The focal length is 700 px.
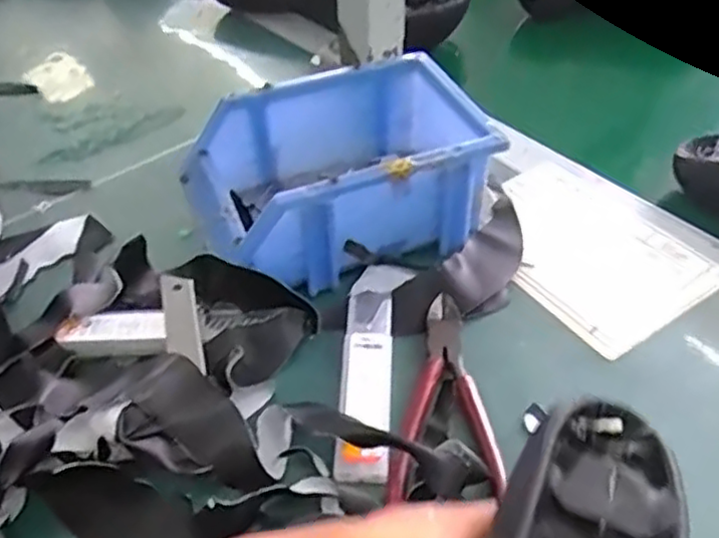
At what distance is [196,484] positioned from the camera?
32.5 centimetres

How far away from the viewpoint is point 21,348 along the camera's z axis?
0.378 m

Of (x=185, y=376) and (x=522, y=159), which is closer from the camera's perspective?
(x=185, y=376)

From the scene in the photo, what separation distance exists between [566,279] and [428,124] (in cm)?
15.7

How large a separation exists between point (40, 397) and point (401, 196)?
22.0 centimetres

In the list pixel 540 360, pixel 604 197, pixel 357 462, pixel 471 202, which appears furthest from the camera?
pixel 604 197

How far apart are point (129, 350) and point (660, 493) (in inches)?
11.05

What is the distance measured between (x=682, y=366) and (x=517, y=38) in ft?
1.542

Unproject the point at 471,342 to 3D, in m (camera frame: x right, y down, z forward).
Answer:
(0.062, 0.041, 0.390)

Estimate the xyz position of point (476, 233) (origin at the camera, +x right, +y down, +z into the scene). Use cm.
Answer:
(7.5, -2.3, 45.0)

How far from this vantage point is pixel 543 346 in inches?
15.51

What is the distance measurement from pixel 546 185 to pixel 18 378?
0.358m

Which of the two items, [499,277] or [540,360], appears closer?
[540,360]

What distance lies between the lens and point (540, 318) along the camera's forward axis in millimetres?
408

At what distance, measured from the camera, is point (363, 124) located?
0.501m

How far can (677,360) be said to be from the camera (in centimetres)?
38.3

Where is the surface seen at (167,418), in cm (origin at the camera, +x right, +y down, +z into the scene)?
(-9.2, 7.1, 33.4)

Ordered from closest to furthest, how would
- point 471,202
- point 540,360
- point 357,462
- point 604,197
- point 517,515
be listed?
point 517,515 → point 357,462 → point 540,360 → point 471,202 → point 604,197

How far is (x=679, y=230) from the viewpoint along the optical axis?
462 millimetres

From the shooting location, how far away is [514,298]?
0.416m

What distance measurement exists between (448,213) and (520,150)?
13.4 cm

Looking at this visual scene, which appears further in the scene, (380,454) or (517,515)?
(380,454)

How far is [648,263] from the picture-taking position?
441mm
